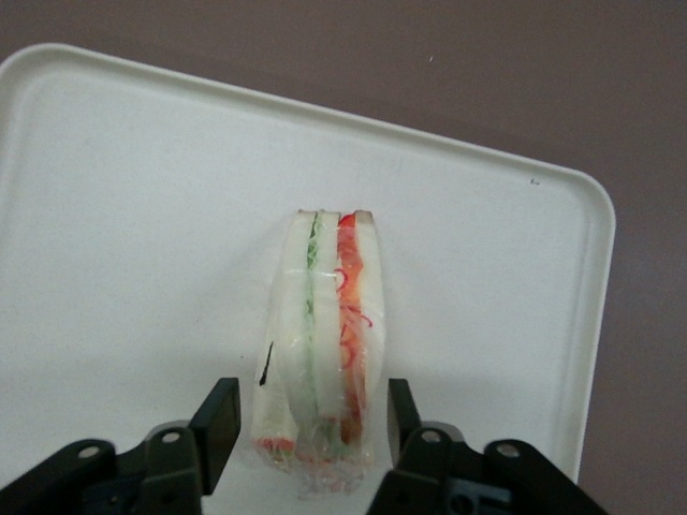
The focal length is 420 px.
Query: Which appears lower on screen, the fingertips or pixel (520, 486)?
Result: pixel (520, 486)
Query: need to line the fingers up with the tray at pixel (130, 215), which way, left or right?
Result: left
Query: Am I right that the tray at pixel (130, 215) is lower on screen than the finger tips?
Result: no
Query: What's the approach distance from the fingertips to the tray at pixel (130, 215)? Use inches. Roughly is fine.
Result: 3
